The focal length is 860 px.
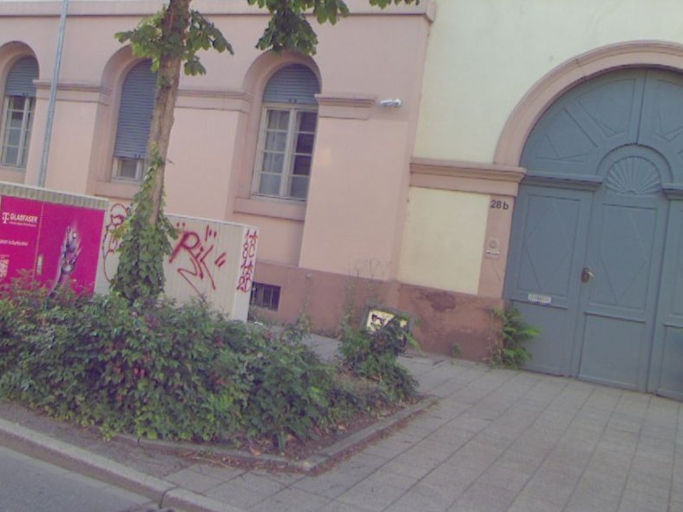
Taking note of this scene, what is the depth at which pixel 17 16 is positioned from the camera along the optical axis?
563 inches

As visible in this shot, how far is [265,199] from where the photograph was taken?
1298 centimetres

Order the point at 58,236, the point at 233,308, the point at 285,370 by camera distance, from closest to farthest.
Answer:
the point at 285,370 < the point at 58,236 < the point at 233,308

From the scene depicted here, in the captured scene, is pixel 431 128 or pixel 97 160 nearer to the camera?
pixel 431 128

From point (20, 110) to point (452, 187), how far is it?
9.27 m

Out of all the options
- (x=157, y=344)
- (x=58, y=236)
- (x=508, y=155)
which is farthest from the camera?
(x=508, y=155)

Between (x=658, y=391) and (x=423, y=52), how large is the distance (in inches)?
201

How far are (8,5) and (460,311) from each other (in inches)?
366

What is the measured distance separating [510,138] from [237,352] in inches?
240

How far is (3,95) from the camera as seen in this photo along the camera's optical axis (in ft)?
48.7

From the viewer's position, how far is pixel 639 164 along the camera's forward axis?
1143cm

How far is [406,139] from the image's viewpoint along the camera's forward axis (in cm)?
1177

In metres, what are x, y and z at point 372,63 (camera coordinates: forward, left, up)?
(11.98, -0.41, 2.56)

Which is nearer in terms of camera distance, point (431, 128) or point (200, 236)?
point (200, 236)

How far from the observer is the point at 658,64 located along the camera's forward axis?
11.2 meters

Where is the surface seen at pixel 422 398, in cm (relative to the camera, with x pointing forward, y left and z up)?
(888, -77, -138)

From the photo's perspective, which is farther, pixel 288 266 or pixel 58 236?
pixel 288 266

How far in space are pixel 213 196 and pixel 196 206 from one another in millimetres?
318

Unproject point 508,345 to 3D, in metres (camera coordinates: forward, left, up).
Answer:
(11.71, -2.13, -1.12)

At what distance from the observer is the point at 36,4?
46.5ft

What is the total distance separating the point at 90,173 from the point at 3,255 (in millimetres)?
6274

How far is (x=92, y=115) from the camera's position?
13682mm

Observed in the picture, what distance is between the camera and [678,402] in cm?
1107
